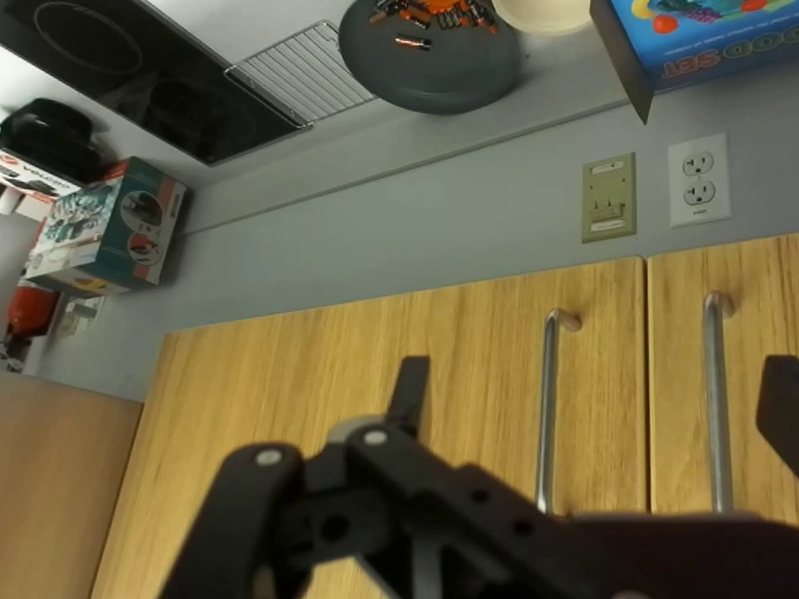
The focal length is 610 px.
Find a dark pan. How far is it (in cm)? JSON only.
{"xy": [428, 67], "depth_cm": 90.5}
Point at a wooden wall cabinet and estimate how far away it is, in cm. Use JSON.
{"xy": [479, 333], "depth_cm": 36.8}
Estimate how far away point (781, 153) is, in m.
0.68
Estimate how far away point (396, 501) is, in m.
0.10
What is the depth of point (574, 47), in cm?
86.9
